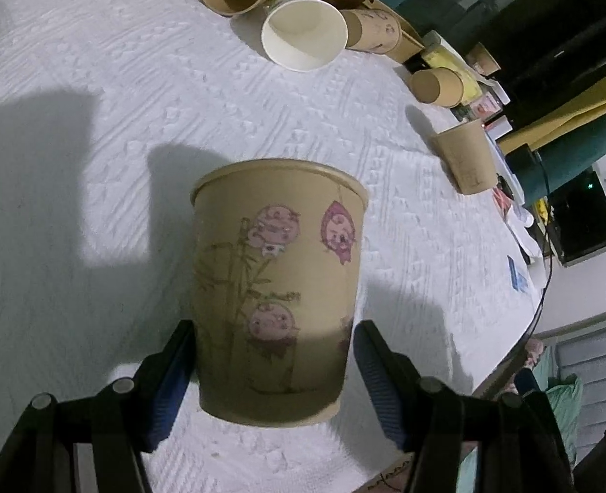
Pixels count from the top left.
Question: how far away is the brown paper cup seen at column 278, row 291 from the camera in this shot
I need it in meters. Tell me briefly.
Answer: Roughly 0.086 m.

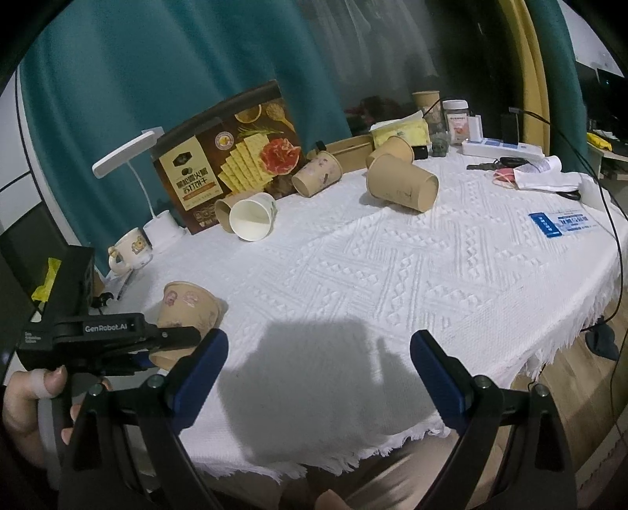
Question: how far away is the spot at pixel column 459, row 275 from the camera in this shot
I need it in meters. Tell me briefly.
Answer: Roughly 0.204 m.

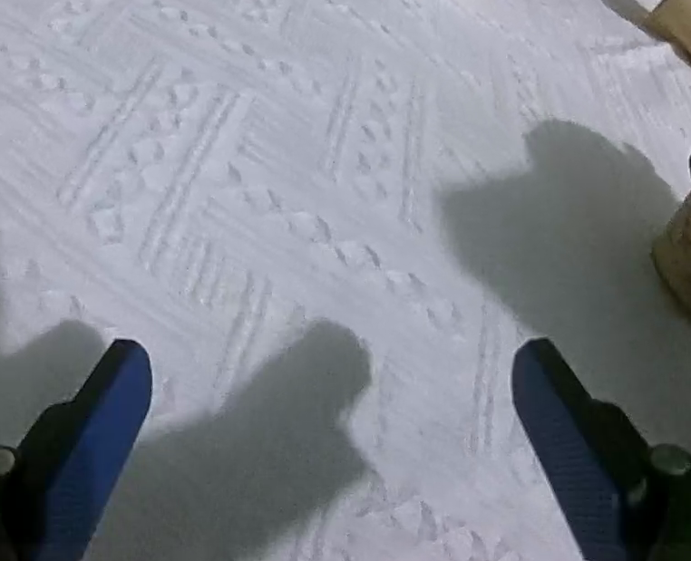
Question: how far away is the desk seen at column 245, row 141 from the camera in this shot
I need it in meters. Tell me briefly.
Answer: Roughly 0.194 m.

